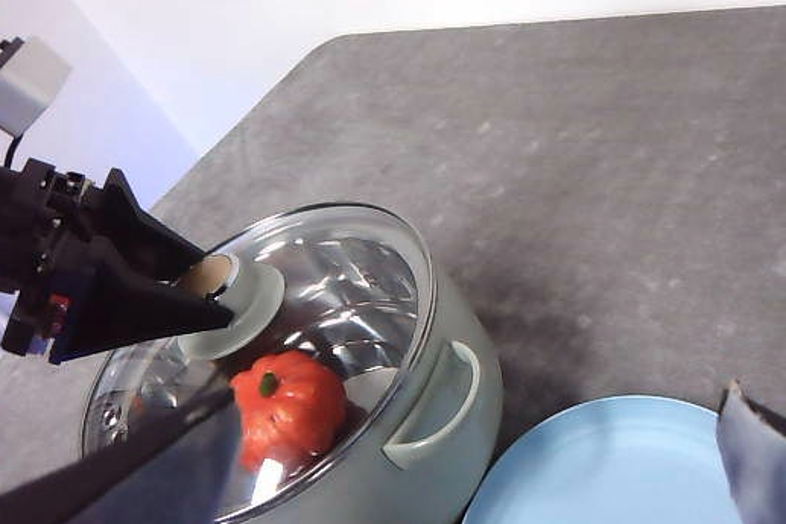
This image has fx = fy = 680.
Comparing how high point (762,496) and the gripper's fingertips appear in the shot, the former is lower.
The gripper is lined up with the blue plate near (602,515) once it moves 7 cm to the right and 21 cm down.
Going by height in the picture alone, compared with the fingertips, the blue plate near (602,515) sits lower.
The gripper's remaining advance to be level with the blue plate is 21 cm.
